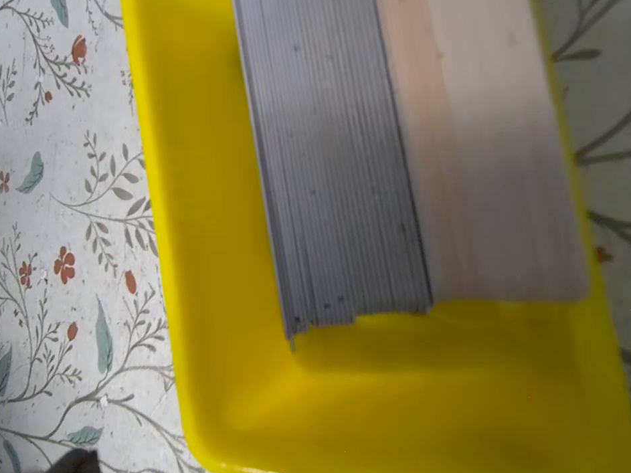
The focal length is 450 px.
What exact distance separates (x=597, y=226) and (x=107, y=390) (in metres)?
0.189

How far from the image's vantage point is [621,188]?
102 mm

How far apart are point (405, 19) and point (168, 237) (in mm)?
70

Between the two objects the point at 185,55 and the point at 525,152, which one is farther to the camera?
the point at 185,55

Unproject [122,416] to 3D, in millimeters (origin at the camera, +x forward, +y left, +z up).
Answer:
(190, 83, -71)

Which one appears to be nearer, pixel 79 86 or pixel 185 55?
pixel 185 55

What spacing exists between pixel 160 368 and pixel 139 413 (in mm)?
23

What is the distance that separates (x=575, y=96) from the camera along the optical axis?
0.105m

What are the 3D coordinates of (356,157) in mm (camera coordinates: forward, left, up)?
(85, -7, 14)

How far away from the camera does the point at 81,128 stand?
0.197 m

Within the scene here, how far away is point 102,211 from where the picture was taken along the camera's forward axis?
191 millimetres

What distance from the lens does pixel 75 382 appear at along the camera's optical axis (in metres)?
0.206

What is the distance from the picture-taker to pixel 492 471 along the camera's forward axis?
7.8 cm

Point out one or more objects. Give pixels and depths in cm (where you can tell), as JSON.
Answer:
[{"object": "pale wooden block", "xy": [456, 69], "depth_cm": 7.5}, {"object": "cards", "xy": [330, 103], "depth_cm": 8.7}, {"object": "yellow tray", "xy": [366, 450]}]

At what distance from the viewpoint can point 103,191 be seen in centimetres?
19.0

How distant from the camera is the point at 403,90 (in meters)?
0.080
